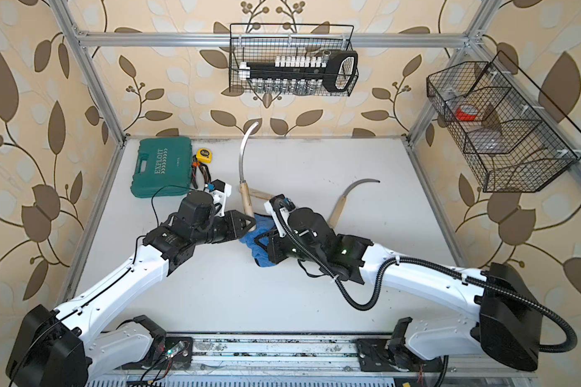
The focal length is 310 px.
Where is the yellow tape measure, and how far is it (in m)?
(204, 155), 1.146 m
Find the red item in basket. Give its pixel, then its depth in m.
(460, 115), 0.828 m
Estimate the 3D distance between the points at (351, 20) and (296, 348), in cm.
91.5
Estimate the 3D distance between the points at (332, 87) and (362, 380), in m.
0.757
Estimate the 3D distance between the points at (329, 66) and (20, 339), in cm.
85.2
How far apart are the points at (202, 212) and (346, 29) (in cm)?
68.4
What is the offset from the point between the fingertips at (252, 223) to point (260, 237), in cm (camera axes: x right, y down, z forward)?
2.0, 3.0, -2.9
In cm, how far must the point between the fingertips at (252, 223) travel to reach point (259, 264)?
11.7
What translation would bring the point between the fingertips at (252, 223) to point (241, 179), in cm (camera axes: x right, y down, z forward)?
-2.9, -11.0, 3.3
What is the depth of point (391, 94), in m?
1.108
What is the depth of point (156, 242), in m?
0.575
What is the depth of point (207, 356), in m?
0.763
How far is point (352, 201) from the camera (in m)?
1.049
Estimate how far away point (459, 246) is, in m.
0.986
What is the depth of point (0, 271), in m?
0.675
